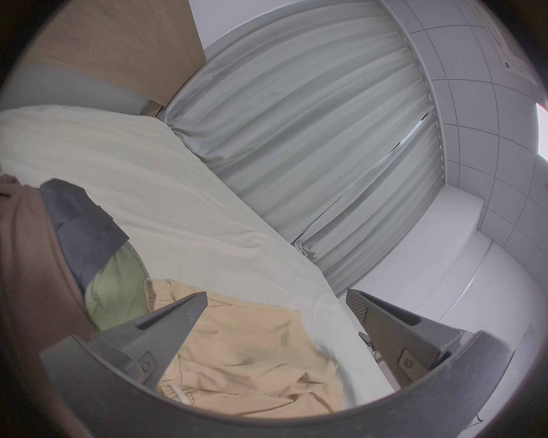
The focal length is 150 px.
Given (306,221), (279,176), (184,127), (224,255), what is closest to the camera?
(224,255)

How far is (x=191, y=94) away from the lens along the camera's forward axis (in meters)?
0.670

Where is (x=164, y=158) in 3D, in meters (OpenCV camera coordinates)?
(-0.415, -0.229, 0.462)

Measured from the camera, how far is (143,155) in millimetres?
346

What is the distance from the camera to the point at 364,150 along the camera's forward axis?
1091 millimetres

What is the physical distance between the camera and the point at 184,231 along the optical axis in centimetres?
32.2

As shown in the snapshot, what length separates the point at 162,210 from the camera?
0.973ft

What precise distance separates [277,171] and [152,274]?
98.7cm

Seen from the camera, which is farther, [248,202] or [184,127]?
[248,202]

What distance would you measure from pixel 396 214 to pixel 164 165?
2.157 metres

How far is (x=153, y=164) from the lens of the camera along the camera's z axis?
375mm

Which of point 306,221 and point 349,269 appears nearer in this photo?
point 306,221

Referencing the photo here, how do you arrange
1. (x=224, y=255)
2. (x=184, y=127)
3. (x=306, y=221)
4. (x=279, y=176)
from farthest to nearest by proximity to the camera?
(x=306, y=221)
(x=279, y=176)
(x=184, y=127)
(x=224, y=255)

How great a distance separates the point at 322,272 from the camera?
5.612 ft

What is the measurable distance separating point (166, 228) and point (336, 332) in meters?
0.816

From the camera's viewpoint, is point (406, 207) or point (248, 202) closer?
point (248, 202)

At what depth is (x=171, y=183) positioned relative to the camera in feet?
1.329

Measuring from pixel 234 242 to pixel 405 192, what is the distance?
1941 millimetres

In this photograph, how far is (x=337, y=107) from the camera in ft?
2.892

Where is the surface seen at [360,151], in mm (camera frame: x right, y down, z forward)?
(741, -576, 1089)

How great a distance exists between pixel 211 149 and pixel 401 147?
1.788 metres

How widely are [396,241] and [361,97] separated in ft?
6.124

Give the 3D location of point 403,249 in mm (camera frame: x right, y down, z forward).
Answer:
(1857, 436, 1691)
